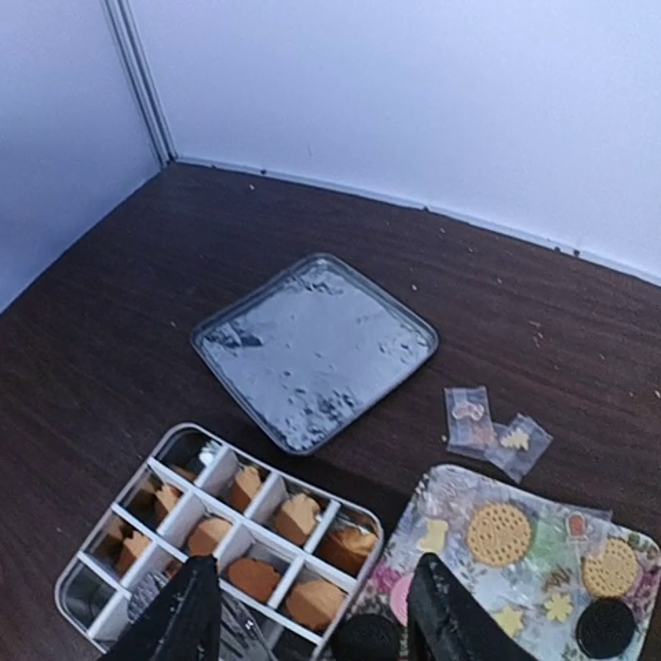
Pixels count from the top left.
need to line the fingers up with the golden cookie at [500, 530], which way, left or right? Right, no doubt.
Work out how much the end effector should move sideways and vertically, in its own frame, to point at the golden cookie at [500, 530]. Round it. Go 14 centimeters right and 17 centimeters down.
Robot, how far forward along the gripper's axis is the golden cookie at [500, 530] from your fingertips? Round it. 15 centimeters.
